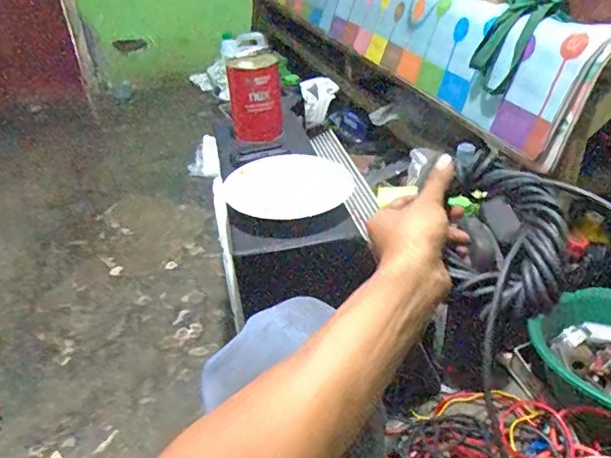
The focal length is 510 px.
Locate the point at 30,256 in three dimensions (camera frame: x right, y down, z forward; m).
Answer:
(-0.694, 0.068, 1.306)

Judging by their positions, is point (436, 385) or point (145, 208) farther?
point (145, 208)

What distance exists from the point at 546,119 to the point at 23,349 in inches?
43.88

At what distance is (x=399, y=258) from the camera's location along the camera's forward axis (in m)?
0.387

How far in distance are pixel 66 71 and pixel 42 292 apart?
741mm

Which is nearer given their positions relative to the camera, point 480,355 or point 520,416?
point 520,416

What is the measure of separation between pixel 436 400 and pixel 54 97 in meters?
1.403

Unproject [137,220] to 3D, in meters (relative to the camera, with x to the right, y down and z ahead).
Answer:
(-0.465, -0.023, 1.421)

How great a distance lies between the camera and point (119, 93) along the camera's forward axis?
2225 millimetres

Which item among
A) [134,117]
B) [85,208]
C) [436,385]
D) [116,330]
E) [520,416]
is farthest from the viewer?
[134,117]

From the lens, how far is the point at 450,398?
0.915 meters

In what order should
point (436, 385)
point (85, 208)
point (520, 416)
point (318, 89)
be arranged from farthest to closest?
point (318, 89) → point (85, 208) → point (436, 385) → point (520, 416)

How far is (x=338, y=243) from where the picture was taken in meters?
0.735

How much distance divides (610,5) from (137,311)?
108.6 centimetres

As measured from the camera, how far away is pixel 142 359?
1033 millimetres

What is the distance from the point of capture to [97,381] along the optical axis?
3.283ft

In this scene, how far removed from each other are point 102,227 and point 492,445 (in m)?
1.111

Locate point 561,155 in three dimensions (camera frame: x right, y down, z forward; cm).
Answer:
(43.6, -12.5, 84.5)

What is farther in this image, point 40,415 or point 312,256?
point 40,415

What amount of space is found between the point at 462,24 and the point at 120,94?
5.382 ft

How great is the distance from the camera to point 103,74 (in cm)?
210.5

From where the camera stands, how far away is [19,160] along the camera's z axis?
1.440 m

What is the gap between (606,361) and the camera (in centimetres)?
77.2
